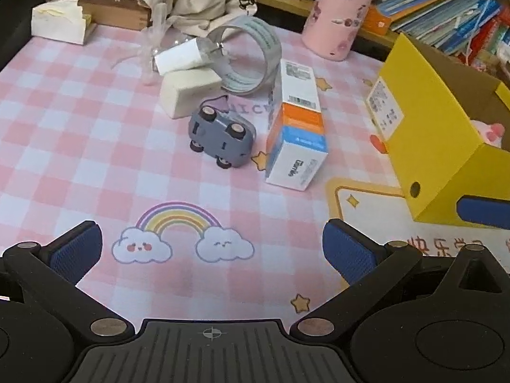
how far away is the open yellow box at (435, 142) from the camera in this shot
Answer: 318 millimeters.
how far away is the small white tube from the camera in this shot
Answer: 347 millimeters.
how far away is the pink tumbler from the camera in this shot
Answer: 491 millimeters.
how far away is the cream block from the camera in this shot
Answer: 336 millimeters.
how far away is the tissue box at (61, 21) from the camera in this shot
Answer: 394 millimeters.
how far away is the grey toy car from the camera in this shot
Answer: 307 millimeters.
Can the hand, opened 82 millimeters, get around the grey toy car? Reply YES or NO.
Answer: YES.
